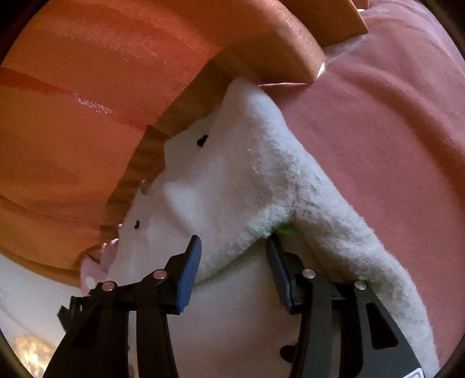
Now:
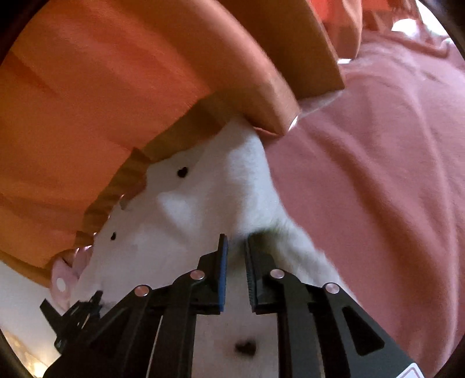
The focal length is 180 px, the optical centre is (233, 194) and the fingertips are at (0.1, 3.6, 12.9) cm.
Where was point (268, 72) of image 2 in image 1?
[282, 11]
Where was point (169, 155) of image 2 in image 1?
[186, 126]
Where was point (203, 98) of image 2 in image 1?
[214, 57]
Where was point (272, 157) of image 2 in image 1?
[305, 104]
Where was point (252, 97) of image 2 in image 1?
[270, 43]
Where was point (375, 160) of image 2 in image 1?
[424, 95]
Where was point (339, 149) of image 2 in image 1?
[382, 87]
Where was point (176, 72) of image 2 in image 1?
[179, 36]
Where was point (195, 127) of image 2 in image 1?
[213, 89]
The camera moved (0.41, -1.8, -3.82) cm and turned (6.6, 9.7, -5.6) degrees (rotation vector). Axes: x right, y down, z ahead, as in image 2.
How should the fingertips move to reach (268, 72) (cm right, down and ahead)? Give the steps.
In image 1: (282, 11)
Lens distortion: too large to triangulate
Depth ≈ 15.6 cm
Right of the camera ≈ 3.7 cm
Down from the camera ≈ -13.1 cm
Offset = (right, down, depth) - fingertips = (3.7, -13.1, 15.6) - (0.1, 3.6, 12.9) = (3.6, -16.7, 2.7) cm
Between the fingers? no
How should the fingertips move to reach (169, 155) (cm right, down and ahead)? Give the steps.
In image 1: (186, 126)
Lens distortion: too large to triangulate
Depth ≈ 30.7 cm
Right of the camera ≈ -11.8 cm
Down from the camera ≈ -7.1 cm
Offset = (right, down, depth) - fingertips = (-11.8, -7.1, 30.7) - (0.1, 3.6, 12.9) = (-11.9, -10.7, 17.8) cm
Between the fingers? no
